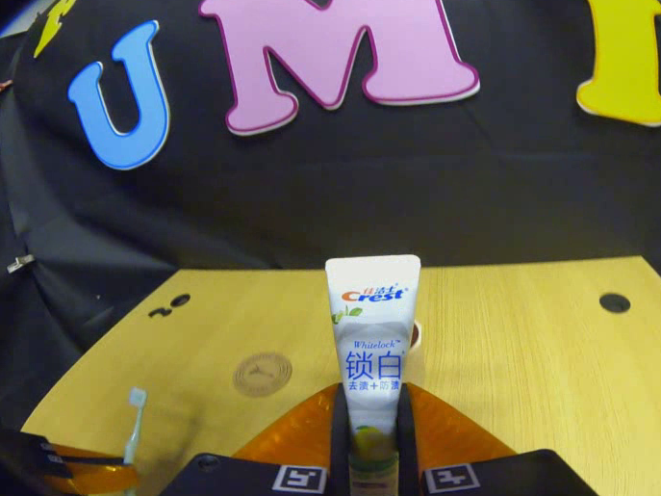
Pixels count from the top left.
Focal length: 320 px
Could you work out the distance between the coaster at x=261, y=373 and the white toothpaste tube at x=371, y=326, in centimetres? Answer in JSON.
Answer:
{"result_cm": 36}
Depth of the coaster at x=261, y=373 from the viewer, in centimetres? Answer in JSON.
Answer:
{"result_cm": 41}
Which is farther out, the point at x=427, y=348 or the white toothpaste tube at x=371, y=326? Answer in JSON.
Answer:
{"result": "point at x=427, y=348"}
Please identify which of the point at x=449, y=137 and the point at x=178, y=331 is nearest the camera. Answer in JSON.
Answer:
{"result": "point at x=449, y=137"}
